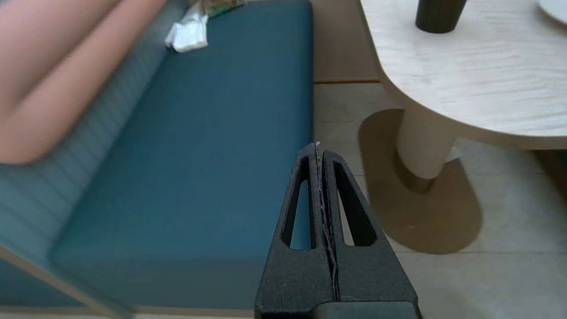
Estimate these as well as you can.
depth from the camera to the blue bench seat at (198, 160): 695 millimeters
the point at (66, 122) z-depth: 569 millimeters
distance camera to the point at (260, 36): 1064 millimeters
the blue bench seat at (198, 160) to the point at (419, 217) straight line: 769 millimeters
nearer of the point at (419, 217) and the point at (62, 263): the point at (62, 263)
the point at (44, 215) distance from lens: 546 millimeters
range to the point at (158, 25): 1022 millimeters
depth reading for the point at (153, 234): 565 millimeters
